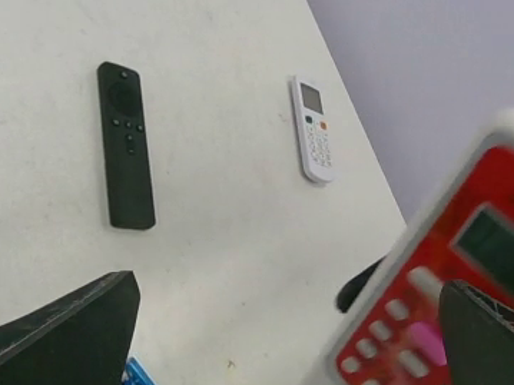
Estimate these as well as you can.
Query: Putting the slim white remote near <311, 129> into the spot the black remote near <125, 143> currently occupies means moving it which way in the image, left or right?
Result: Left
Query: Suppose two grippers wait at opposite side edges of the image. Which one, left or right, has the shorter reach to the black remote near <125, 143>?
Result: Left
